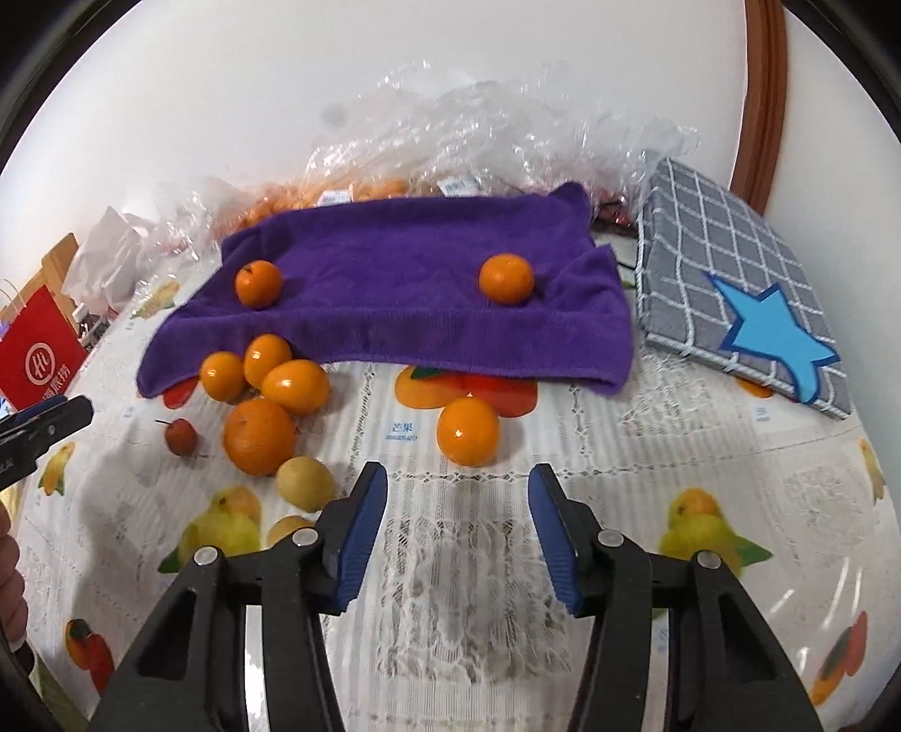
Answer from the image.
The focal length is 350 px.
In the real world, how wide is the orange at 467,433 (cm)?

around 3.0 centimeters

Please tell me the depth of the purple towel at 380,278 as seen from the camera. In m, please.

around 0.278 meters

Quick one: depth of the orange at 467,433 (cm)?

around 15.7 centimeters

